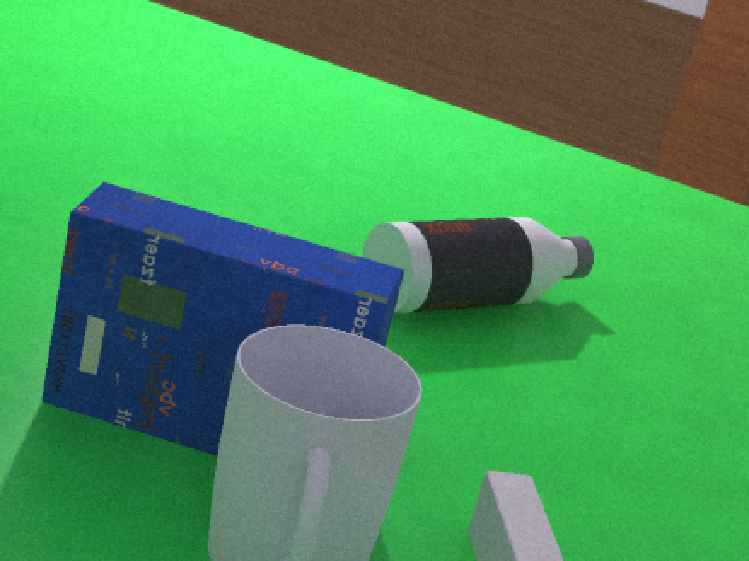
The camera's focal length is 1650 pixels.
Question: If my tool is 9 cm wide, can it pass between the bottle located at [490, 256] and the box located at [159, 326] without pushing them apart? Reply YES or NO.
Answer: YES

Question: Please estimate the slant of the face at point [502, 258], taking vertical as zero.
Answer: roughly 33 deg

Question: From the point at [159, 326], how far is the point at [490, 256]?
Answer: roughly 30 cm

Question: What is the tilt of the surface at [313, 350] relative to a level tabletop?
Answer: roughly 90 deg

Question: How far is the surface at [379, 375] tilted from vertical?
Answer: roughly 0 deg

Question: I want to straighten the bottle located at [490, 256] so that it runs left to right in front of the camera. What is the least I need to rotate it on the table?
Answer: roughly 32 deg

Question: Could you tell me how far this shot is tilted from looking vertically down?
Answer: roughly 66 deg

